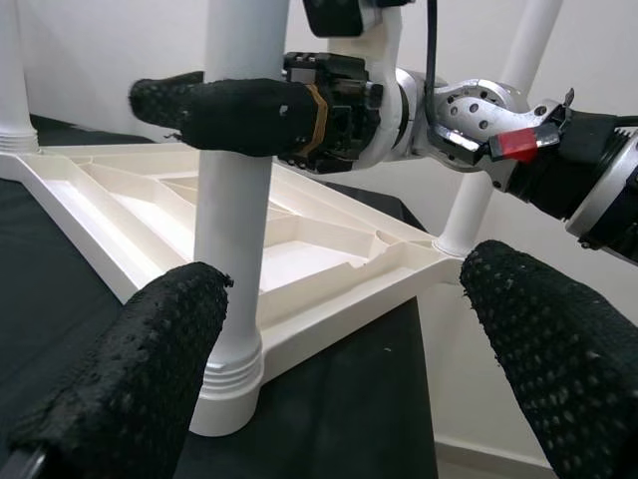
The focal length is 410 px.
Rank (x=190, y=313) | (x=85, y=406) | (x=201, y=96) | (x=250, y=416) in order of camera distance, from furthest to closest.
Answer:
(x=250, y=416)
(x=201, y=96)
(x=190, y=313)
(x=85, y=406)

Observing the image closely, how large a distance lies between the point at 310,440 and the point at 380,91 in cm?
20.3

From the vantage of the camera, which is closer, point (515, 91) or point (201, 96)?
point (201, 96)

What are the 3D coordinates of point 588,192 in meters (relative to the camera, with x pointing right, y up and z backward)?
(0.136, 0.023, -0.207)

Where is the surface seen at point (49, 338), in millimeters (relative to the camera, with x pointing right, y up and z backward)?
(-175, -66, -260)

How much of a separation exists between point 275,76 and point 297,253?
28.4 centimetres

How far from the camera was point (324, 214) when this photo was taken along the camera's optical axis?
51.0cm

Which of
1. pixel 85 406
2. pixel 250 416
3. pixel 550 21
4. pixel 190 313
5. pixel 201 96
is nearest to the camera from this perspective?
pixel 85 406

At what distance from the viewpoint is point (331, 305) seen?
1.064ft

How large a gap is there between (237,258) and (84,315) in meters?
0.163

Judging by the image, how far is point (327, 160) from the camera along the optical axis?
0.204m

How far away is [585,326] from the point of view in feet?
0.213

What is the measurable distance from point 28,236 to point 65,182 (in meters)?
0.117

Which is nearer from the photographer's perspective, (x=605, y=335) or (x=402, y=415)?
(x=605, y=335)

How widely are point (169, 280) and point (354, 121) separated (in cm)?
14.6

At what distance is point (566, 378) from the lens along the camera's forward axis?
0.066m

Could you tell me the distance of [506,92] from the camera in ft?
0.776

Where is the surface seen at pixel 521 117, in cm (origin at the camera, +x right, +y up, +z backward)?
(11.0, 6.6, -22.3)

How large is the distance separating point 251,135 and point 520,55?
0.368 m

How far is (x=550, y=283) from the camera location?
0.253 feet

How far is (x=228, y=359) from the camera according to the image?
0.207 meters

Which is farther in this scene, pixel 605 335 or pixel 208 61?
pixel 208 61

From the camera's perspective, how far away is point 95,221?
15.12 inches
